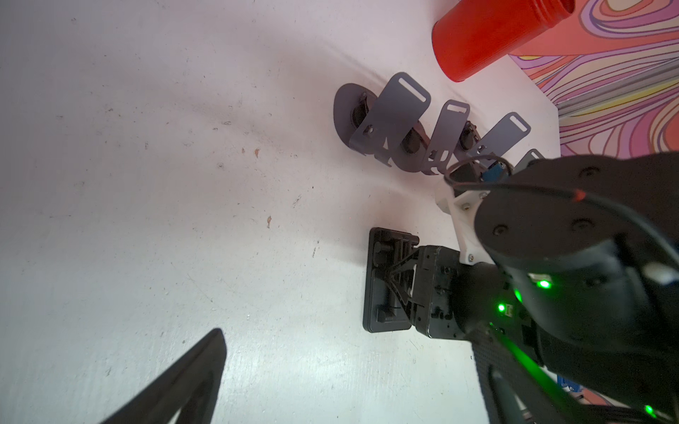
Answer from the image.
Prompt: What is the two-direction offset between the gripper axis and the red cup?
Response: 210 mm to the right, then 151 mm up

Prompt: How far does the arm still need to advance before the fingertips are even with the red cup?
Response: 356 mm

